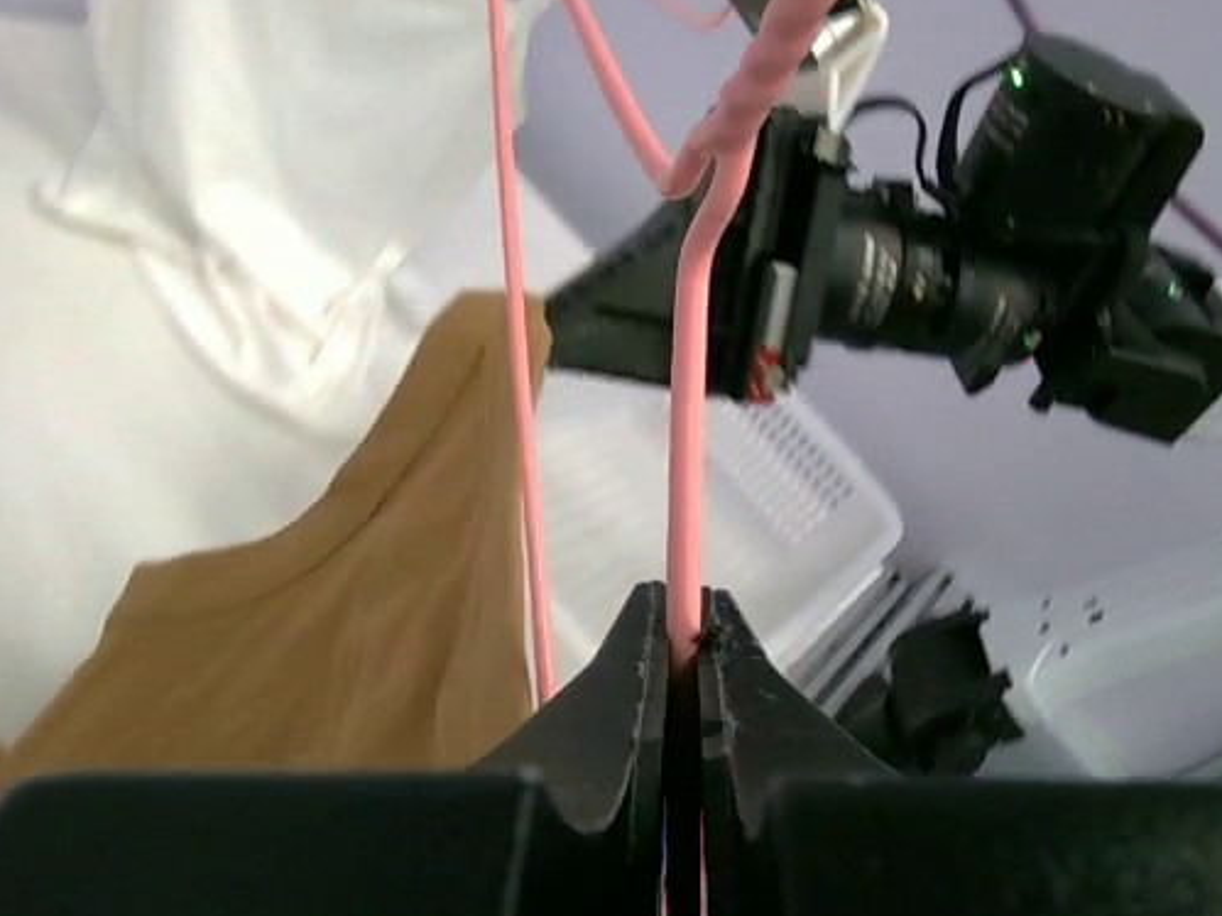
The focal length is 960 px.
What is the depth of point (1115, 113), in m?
0.30
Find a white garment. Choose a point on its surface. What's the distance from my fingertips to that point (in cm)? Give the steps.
Where the fingertips would meet: at (691, 615), depth ≈ 14.9 cm
White garment: at (295, 126), depth ≈ 59.1 cm
Forward = object depth - fingertip depth = 59.1 - 14.9 = 44.2 cm
Right of the fingertips ≈ -25.3 cm
Down from the fingertips ≈ -24.7 cm
Distance = sqrt(forward^2 + right^2 + down^2) = sqrt(44.2^2 + (-25.3)^2 + (-24.7)^2) = 56.6 cm
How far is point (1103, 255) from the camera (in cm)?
35.0
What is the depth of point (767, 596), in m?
0.73
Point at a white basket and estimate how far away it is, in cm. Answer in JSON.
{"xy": [802, 520], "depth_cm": 76.3}
